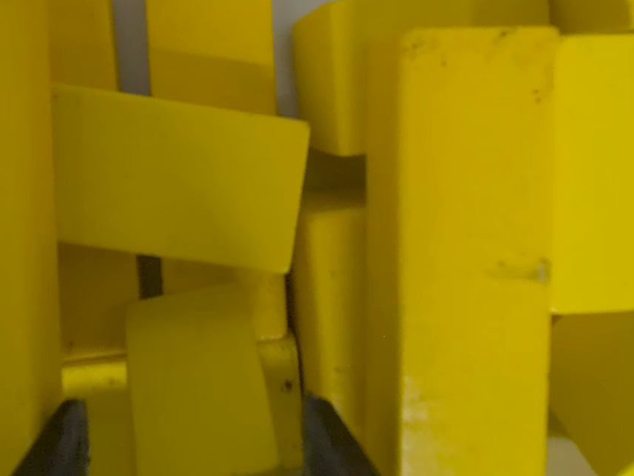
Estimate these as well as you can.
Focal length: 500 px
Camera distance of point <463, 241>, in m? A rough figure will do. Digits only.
0.10

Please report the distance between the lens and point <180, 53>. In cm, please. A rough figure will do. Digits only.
10

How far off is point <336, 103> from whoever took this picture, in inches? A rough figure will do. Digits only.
4

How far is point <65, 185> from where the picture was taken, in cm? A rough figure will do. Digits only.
9

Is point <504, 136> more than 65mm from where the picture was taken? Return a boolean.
true

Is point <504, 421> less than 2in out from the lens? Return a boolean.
false

